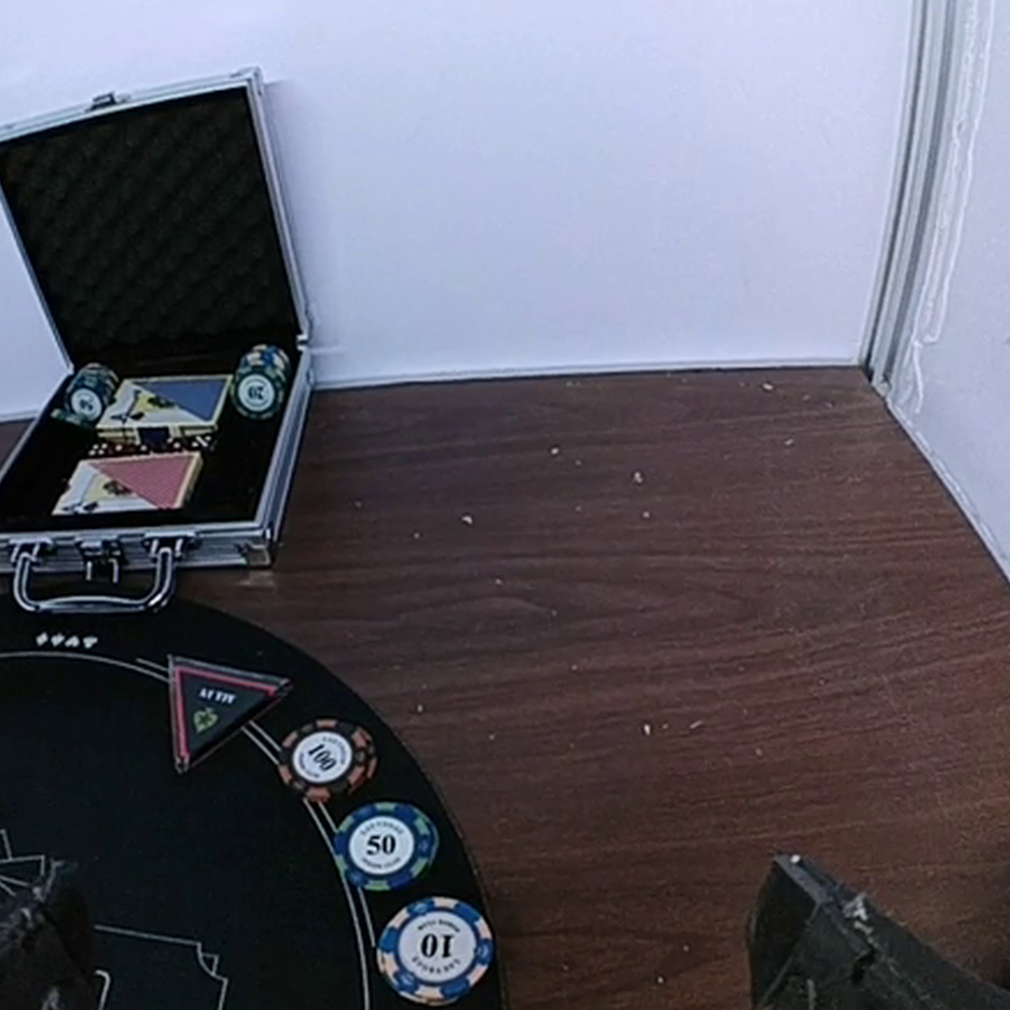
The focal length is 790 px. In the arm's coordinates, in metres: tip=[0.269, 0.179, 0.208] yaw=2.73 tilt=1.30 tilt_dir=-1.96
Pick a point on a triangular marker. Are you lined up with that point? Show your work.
Triangular marker: at (213, 696)
Going straight down, the gripper lands: below the picture
Error right in the picture ≈ -0.121 m
Error up in the picture ≈ 0.189 m
Picture right, in the arm's axes = (cos(yaw), sin(yaw)) = (cos(2.73), sin(2.73)) = (-0.916, 0.400)
Picture up, in the arm's axes = (-sin(yaw), cos(yaw)) = (-0.400, -0.916)
Move = error right · picture right + error up · picture up = -0.121 · (-0.916, 0.400) + 0.189 · (-0.400, -0.916) = (0.035, -0.222) m
Goal = tip + move = (0.269, 0.179) + (0.035, -0.222) = (0.304, -0.043) m
Length of the move = √(0.035² + (-0.222)²) = 0.225 m
Lined up (within 0.02 m)? 0.225 ≥ 0.02, so no
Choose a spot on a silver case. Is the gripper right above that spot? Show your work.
Silver case: at (100, 555)
Going straight down, the gripper lands: below the picture
Error right in the picture ≈ -0.206 m
Error up in the picture ≈ 0.284 m
Picture right, in the arm's axes = (cos(yaw), sin(yaw)) = (cos(2.73), sin(2.73)) = (-0.916, 0.400)
Picture up, in the arm's axes = (-sin(yaw), cos(yaw)) = (-0.400, -0.916)
Move = error right · picture right + error up · picture up = -0.206 · (-0.916, 0.400) + 0.284 · (-0.400, -0.916) = (0.075, -0.343) m
Goal = tip + move = (0.269, 0.179) + (0.075, -0.343) = (0.344, -0.164) m
Length of the move = √(0.075² + (-0.343)²) = 0.351 m
Lined up (within 0.02 m)? 0.351 ≥ 0.02, so no
